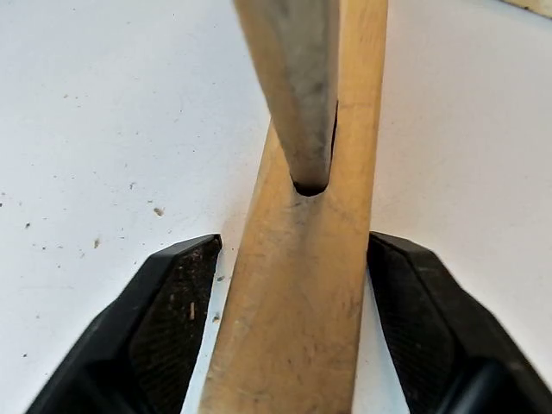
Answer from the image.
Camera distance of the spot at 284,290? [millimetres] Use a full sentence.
The z-distance from the camera to the spot at 284,290 is 75 millimetres.
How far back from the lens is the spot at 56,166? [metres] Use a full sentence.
The spot at 56,166 has a depth from the camera of 0.121 metres.
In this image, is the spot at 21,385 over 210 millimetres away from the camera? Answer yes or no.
no
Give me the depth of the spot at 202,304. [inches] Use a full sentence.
In this image, the depth of the spot at 202,304 is roughly 3.3 inches.
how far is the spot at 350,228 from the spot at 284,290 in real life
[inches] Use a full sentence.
Measured in 3D, the distance from the spot at 284,290 to the spot at 350,228 is 1.1 inches.
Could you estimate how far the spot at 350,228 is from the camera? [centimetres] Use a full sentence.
The spot at 350,228 appears at a camera distance of 7.9 centimetres.
